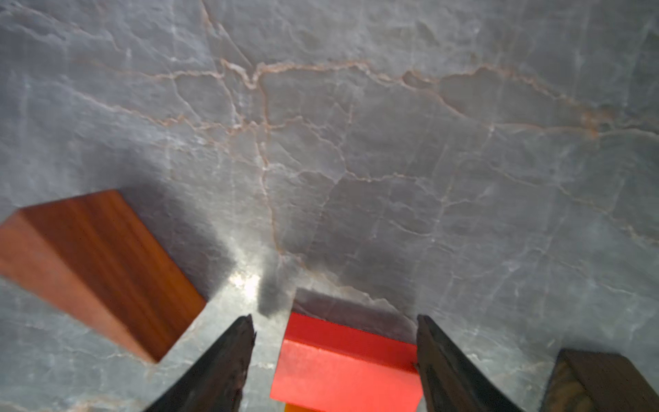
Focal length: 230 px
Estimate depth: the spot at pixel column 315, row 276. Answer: about 0.098 meters
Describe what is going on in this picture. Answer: A camera looks down on a grey, marble-like surface crossed by pale and brownish veins. Two black gripper fingers reach in from the bottom edge, with a bright red block between them. A reddish-brown wooden block stands on the left, and part of a darker brown block shows at the lower right.
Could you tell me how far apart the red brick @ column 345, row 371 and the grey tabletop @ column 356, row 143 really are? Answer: about 0.083 meters
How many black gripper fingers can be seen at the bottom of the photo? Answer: There are two black gripper fingers.
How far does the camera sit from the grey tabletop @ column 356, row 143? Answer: about 0.086 meters
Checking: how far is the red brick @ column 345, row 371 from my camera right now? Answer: about 0.091 meters
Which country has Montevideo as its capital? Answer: Uruguay
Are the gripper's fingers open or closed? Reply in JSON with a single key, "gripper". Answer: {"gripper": "open"}
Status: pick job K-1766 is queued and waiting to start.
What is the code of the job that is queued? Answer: The queued job's code is K-1766.
